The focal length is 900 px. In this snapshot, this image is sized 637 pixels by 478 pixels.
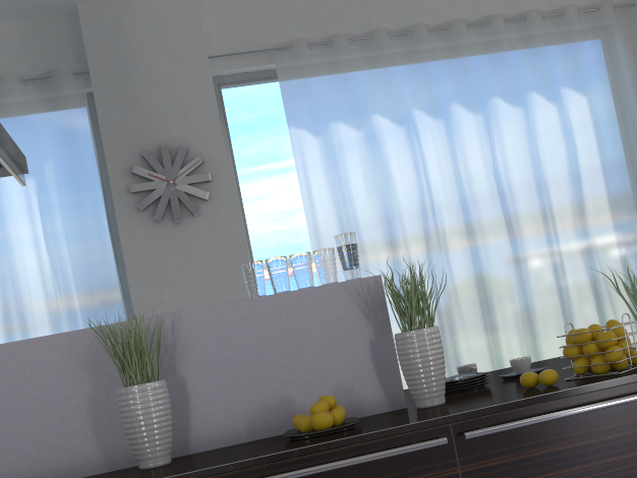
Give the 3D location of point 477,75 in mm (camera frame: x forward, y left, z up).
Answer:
(6284, -1105, 1129)

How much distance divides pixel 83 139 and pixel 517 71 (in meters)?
2.97

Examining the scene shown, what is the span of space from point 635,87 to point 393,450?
4.91m

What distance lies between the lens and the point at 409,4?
20.9 feet

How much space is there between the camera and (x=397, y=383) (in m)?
2.93

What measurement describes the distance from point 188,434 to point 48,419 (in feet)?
1.39

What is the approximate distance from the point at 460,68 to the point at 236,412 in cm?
403

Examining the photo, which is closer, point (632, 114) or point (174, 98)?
point (174, 98)

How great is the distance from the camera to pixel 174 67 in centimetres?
591

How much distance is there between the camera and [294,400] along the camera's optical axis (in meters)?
2.88

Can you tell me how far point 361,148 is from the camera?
19.9 feet

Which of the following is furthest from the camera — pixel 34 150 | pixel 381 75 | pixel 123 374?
pixel 381 75

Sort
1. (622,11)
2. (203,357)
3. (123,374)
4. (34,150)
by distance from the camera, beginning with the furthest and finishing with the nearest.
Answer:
(622,11) > (34,150) > (203,357) > (123,374)

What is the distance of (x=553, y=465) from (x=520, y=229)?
3875 millimetres

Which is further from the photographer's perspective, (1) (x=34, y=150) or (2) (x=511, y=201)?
(2) (x=511, y=201)

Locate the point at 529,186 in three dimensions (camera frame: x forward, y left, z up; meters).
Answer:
(6.22, -1.46, 0.36)

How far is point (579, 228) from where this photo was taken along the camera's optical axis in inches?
245

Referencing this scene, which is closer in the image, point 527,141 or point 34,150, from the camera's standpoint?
point 34,150

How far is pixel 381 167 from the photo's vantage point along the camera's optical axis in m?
6.11

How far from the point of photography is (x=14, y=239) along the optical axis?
571 centimetres

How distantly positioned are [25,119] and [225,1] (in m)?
1.52

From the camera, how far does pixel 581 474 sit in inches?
98.3

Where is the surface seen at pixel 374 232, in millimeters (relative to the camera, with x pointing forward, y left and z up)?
(6019, -378, 43)
